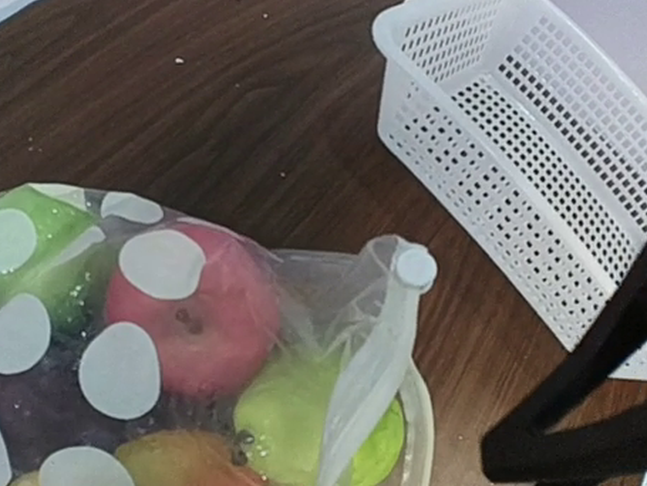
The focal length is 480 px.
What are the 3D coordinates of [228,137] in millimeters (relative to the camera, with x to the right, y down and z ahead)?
(-70, -79, 343)

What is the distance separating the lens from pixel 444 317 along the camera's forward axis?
33.1 centimetres

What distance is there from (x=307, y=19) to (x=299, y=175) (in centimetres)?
19.1

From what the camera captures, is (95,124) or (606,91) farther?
(606,91)

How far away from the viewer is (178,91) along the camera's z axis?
0.350 meters

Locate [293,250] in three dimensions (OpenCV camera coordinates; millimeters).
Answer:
(-20, 5, 314)

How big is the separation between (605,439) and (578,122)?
442 mm

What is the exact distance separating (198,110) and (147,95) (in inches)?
1.67

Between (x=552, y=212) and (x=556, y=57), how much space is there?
0.840 ft

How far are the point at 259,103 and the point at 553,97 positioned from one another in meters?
0.302

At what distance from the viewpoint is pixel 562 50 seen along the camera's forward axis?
0.417 m

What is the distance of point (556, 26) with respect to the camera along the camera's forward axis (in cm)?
41.0

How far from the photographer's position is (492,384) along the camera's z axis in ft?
1.046

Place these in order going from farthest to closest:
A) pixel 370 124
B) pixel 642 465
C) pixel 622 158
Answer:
pixel 622 158 → pixel 370 124 → pixel 642 465

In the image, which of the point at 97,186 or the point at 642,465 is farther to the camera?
the point at 97,186

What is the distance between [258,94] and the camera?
37.1 centimetres

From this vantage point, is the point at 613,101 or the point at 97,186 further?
the point at 613,101

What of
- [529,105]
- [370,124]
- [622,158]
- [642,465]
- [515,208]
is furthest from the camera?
[529,105]

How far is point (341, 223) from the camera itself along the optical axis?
0.339 m

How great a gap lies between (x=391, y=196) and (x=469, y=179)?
69 millimetres

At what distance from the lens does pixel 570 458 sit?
0.293 feet

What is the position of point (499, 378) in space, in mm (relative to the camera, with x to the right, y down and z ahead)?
(129, 97, 322)

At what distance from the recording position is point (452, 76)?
1.425ft
